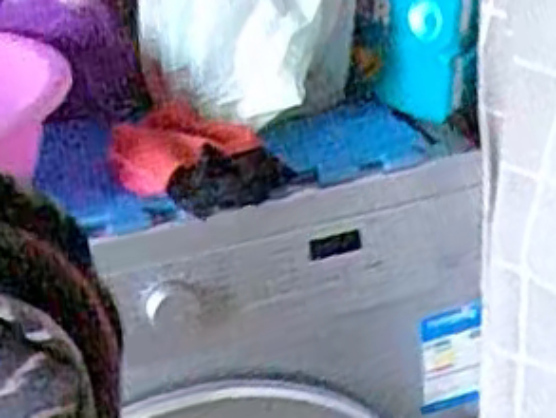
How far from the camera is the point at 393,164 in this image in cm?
95.6

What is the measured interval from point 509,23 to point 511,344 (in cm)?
27.0

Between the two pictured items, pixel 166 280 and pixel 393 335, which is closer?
pixel 166 280

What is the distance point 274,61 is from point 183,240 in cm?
17.0

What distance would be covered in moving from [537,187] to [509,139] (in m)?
0.051

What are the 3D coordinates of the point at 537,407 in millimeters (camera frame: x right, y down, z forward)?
(217, 165, 952)

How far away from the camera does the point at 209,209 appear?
2.950 ft

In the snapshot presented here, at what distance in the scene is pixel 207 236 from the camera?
90.1 centimetres

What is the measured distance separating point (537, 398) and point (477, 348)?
10.6 cm

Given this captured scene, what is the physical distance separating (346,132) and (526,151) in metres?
0.154

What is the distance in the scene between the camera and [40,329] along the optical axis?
9.60 inches

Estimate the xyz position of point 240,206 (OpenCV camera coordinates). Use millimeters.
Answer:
(-31, -3, 907)

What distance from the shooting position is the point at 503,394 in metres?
0.975

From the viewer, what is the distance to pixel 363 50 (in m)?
1.045

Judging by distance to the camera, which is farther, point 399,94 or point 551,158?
point 399,94

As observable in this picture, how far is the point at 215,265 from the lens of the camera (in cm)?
90.5

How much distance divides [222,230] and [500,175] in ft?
0.764

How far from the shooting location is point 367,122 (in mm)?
987

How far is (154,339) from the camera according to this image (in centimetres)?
92.8

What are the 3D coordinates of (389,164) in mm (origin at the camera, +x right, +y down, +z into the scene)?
(95, -38, 952)

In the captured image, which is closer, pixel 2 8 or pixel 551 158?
pixel 551 158
